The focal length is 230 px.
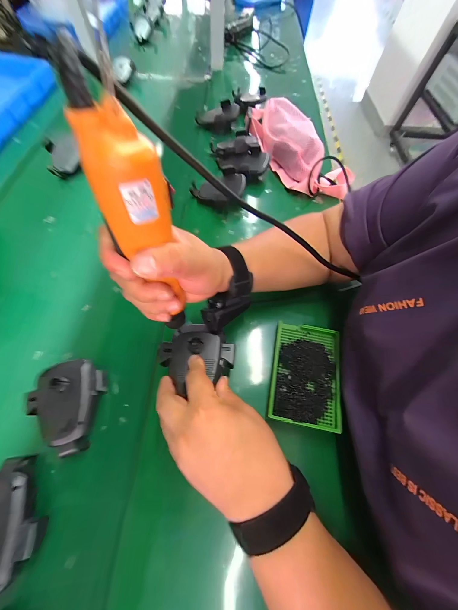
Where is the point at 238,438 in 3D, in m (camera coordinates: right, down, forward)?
(0.008, 0.112, 0.188)

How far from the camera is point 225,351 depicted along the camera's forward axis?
0.290 meters

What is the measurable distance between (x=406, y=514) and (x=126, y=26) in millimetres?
1464

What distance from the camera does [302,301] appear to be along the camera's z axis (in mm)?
387

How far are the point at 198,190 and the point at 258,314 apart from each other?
1.007ft

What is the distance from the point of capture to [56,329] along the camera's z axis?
0.536 meters

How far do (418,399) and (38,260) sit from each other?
0.675 meters

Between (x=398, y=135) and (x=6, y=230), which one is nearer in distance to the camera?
(x=6, y=230)

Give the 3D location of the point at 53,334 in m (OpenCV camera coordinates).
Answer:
(-0.415, 0.070, 0.533)

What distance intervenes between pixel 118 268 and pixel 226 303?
0.141m

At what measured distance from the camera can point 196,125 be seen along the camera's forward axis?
0.614 m

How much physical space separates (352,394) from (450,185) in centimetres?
23.0

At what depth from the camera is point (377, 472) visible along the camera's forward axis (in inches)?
8.39

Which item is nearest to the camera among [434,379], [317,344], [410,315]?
[434,379]

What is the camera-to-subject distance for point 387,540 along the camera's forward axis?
7.39 inches

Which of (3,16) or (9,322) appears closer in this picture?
(9,322)

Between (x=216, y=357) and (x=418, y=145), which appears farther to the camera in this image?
(x=418, y=145)

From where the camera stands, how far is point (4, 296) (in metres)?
0.480

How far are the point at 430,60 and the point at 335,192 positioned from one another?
6.424 ft

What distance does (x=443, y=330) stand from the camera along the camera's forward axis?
0.182 m

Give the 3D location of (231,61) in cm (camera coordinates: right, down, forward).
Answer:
(0.8, -90.2, 83.3)

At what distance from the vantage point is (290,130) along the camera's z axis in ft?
1.649

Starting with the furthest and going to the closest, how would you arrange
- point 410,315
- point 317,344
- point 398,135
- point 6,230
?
1. point 398,135
2. point 6,230
3. point 317,344
4. point 410,315
